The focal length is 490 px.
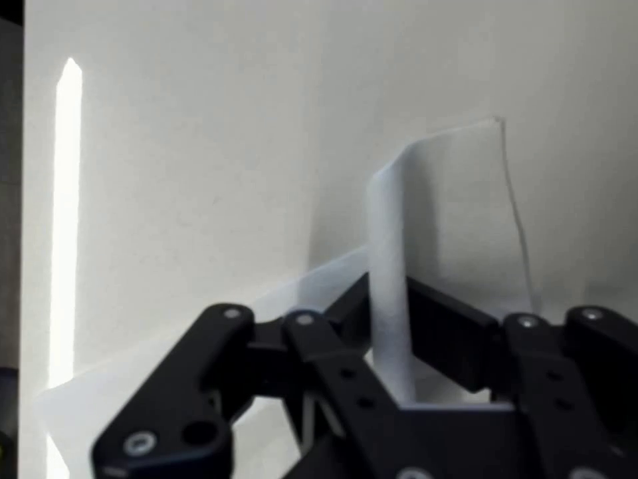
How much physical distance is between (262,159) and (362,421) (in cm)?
10.3

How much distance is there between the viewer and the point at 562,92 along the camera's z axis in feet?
0.519

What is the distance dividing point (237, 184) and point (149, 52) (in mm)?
52

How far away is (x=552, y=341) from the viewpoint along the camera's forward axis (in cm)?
11.5

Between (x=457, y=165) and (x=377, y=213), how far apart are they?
35 millimetres

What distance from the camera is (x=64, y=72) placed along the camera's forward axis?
16.0 centimetres

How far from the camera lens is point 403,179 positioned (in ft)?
0.530

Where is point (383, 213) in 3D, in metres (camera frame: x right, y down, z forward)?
(0.019, -0.008, 0.148)

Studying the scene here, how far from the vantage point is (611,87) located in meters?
0.158

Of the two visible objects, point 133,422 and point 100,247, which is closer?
point 133,422

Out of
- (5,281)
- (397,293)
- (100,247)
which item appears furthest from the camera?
(5,281)

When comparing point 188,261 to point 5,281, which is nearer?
point 188,261

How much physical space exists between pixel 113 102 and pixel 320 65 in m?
0.071

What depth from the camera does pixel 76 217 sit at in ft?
0.550

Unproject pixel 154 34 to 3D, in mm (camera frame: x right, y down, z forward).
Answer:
(-54, -67, 157)

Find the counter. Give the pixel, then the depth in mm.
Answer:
(195, 166), 164 mm

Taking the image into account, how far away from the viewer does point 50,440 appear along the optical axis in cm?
18.1

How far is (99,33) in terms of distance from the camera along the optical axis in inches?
6.20
